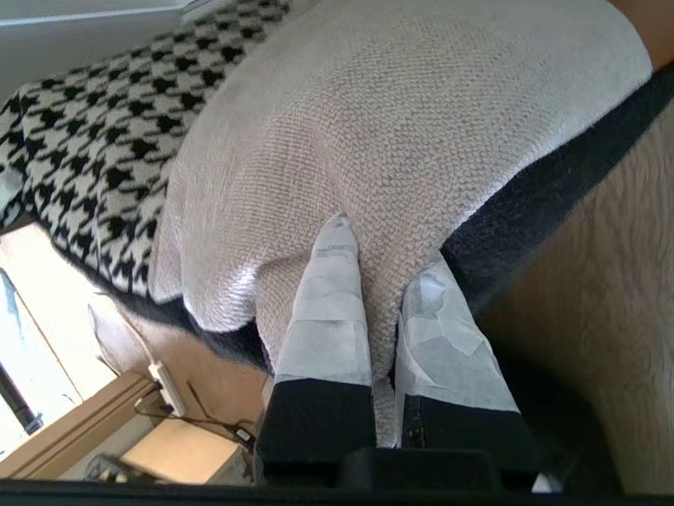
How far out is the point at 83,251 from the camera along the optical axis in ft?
0.84

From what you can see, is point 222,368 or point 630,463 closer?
point 630,463

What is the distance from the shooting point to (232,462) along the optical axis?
1.32 metres

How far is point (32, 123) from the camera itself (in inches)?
11.48

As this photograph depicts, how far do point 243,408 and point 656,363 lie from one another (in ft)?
3.43

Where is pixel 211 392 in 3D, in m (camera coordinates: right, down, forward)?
(-0.393, 0.430, 1.393)

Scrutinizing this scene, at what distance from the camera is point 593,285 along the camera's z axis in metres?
0.58

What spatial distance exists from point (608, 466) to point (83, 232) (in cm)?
72.8

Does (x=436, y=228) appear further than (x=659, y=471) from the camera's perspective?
No

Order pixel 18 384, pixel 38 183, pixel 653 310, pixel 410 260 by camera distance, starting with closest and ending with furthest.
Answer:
1. pixel 410 260
2. pixel 38 183
3. pixel 653 310
4. pixel 18 384

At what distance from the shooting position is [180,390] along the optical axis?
1.53 metres

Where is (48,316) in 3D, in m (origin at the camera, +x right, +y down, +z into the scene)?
(-1.379, 0.302, 2.120)

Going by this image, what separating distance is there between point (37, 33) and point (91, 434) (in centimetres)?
129.8

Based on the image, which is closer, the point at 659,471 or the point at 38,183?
the point at 38,183

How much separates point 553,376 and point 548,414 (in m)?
0.11

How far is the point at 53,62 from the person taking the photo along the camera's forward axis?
536mm

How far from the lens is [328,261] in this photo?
0.382 ft

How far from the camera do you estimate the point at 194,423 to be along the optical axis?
1529 millimetres

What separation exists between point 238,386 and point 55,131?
1086mm

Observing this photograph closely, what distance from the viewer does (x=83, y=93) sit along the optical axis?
0.30 metres

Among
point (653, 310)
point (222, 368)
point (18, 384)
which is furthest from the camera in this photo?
point (18, 384)

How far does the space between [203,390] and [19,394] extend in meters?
2.63

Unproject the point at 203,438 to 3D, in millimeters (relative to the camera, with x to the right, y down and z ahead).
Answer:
(-435, 594, 1446)
